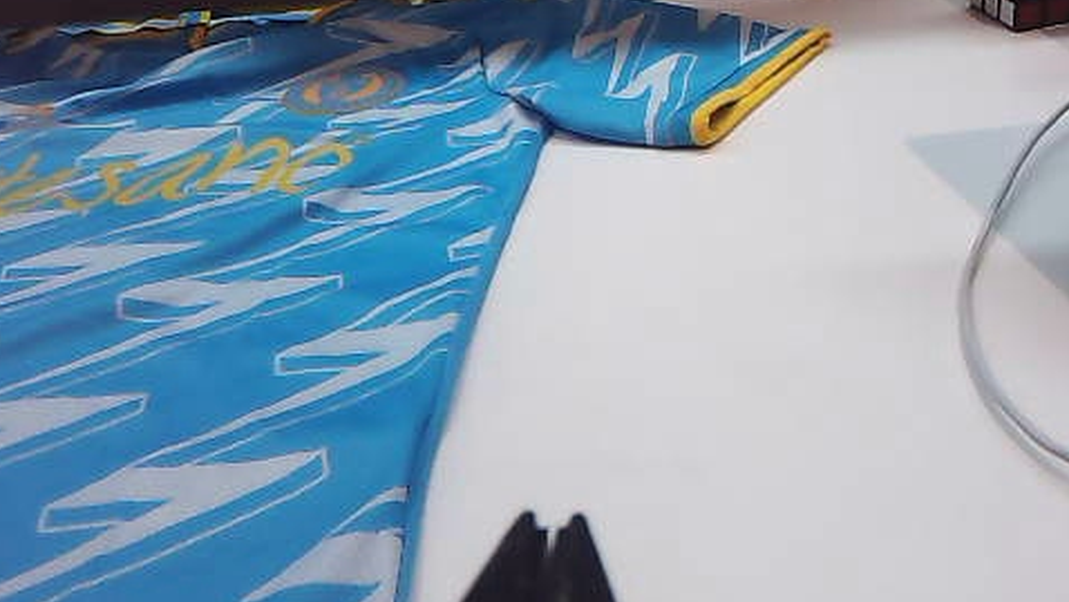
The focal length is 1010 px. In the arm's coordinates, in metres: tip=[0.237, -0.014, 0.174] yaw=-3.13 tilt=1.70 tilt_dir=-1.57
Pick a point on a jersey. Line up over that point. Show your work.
Jersey: pixel (213, 254)
Spot straight below the gripper: below the image
Offset right in the image ≈ -0.217 m
Offset up in the image ≈ 0.338 m
Image right, in the arm's axes = (cos(yaw), sin(yaw)) = (cos(-3.13), sin(-3.13)) = (-1.000, -0.012)
Image up, in the arm's axes = (-sin(yaw), cos(yaw)) = (0.012, -1.000)
Move = offset right × image right + offset up × image up = -0.217 × (-1.000, -0.012) + 0.338 × (0.012, -1.000) = (0.221, -0.335) m
New position = tip + move = (0.237, -0.014) + (0.221, -0.335) = (0.458, -0.349) m
Length of the move = √(0.221² + (-0.335)²) = 0.401 m
Lined up to begin with (within 0.02 m)? 0.401 ≥ 0.02, so no
